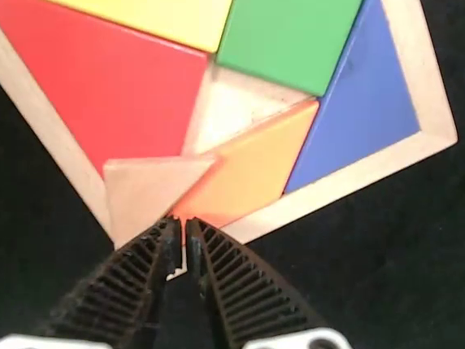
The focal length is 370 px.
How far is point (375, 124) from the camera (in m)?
0.12
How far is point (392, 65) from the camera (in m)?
0.12
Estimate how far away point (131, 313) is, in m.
0.09
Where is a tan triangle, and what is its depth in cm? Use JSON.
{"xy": [144, 187], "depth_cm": 12.2}
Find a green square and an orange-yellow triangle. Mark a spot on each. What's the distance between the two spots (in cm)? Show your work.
Green square: pixel (285, 37), depth ≈ 11.2 cm
Orange-yellow triangle: pixel (247, 179), depth ≈ 12.4 cm
Gap across the image ≈ 4.4 cm
Depth gap = 12.4 - 11.2 = 1.2 cm
Total distance = √(gap across the image² + depth gap²) = √(4.4² + 1.2²) = 4.6 cm
